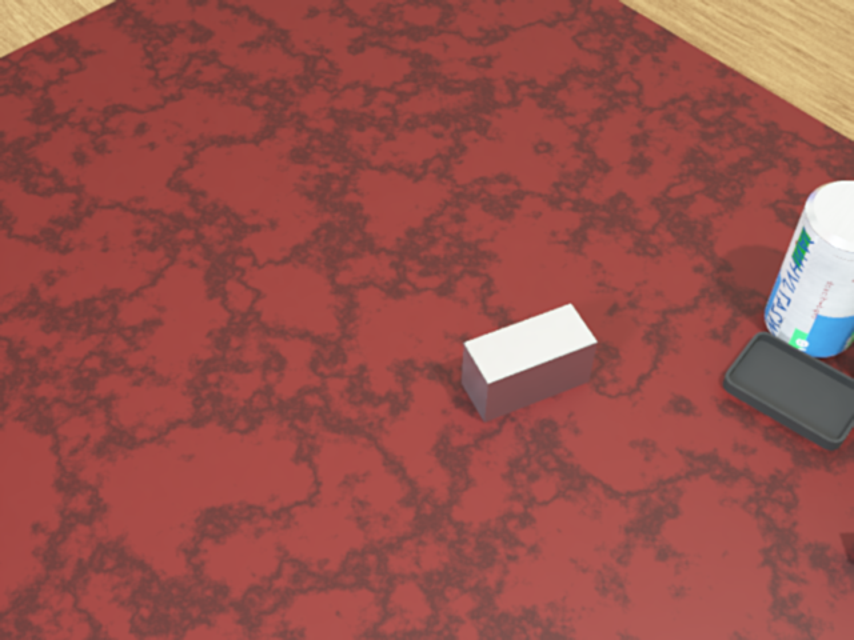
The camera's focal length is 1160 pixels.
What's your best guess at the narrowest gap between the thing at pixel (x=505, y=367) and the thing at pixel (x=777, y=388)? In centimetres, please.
~10 centimeters.
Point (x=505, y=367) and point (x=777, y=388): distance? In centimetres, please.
~20 centimeters.
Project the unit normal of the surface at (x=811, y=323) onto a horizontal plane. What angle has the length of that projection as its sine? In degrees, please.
~90°.
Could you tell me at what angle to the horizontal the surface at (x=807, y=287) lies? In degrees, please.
~90°.
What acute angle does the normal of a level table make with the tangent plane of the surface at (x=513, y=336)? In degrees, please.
~90°.
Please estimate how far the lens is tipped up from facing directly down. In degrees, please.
~38°.
